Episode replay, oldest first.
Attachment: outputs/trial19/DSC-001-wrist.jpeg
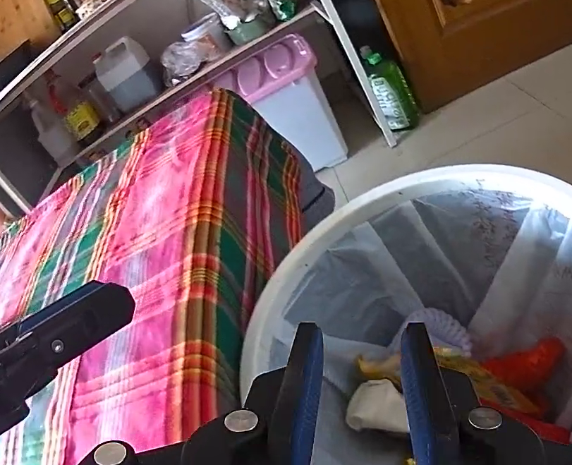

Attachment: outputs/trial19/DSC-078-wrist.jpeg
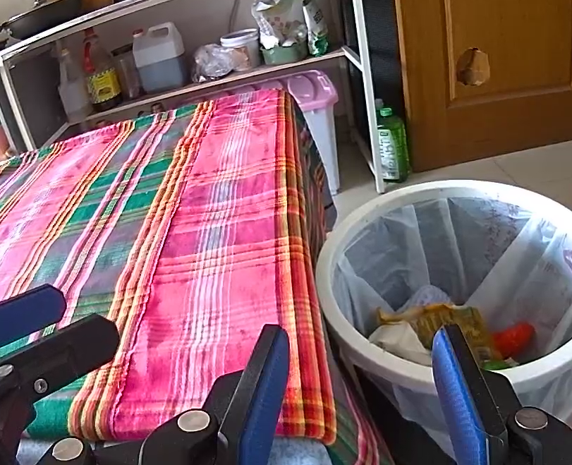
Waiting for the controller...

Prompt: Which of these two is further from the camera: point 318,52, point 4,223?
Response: point 318,52

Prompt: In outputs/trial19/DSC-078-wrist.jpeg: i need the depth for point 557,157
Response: 1.249 meters

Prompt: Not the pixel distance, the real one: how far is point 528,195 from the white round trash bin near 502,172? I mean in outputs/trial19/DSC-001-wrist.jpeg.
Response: 0.025 meters

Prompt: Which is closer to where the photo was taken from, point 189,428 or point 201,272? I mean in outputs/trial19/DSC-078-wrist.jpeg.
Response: point 189,428

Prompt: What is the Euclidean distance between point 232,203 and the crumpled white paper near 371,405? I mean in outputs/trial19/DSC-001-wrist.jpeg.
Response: 0.201 meters

